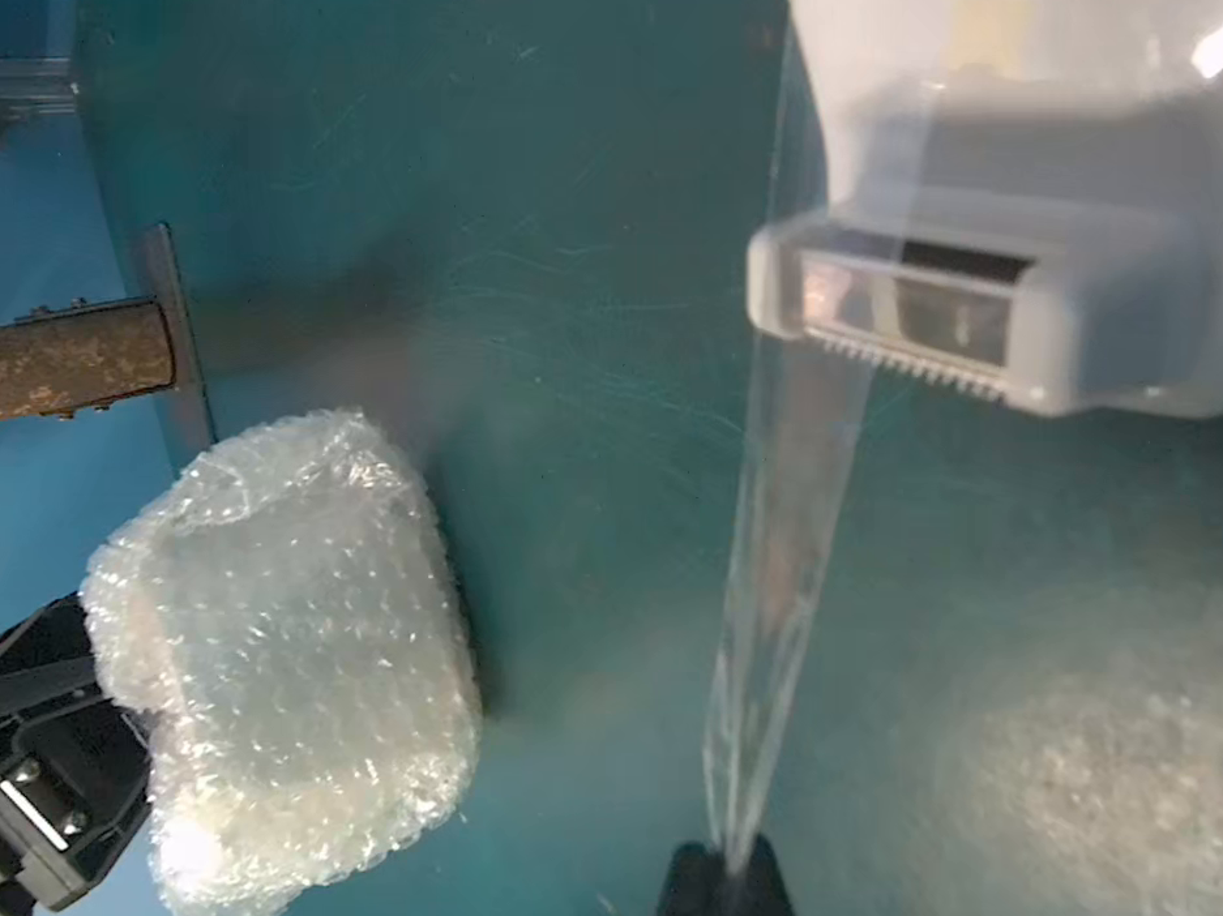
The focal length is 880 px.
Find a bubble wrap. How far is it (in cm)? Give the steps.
Pixel: (277, 634)
Edges: (223, 442), (344, 875)
Apparent span = √((344 - 223)² + (875 - 442)²) = 450 px
Physical span ≈ 12.2 cm
Depth = focal length · physical span / apparent span = 880 · 12.2 / 450 = 23.9 cm
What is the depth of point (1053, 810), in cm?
12.9
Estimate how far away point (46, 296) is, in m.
0.781
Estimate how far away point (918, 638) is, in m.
0.141
